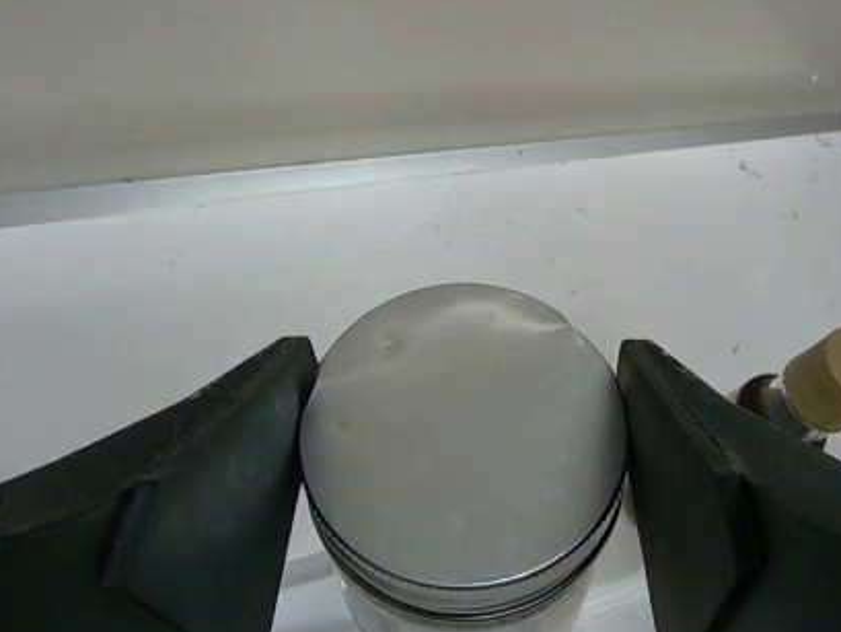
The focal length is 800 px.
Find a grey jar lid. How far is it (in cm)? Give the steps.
Location: (461, 431)
Opposite edges: (462, 285), (462, 614)
Span in pixels = 614 − 285 = 329 px
Actual span ≈ 6.0 cm
Depth = focal length × actual span ÷ span in pixels = 800 × 6.0 ÷ 329 = 14.6 cm
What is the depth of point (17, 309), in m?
0.352
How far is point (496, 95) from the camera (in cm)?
46.5
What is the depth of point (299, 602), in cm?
31.7
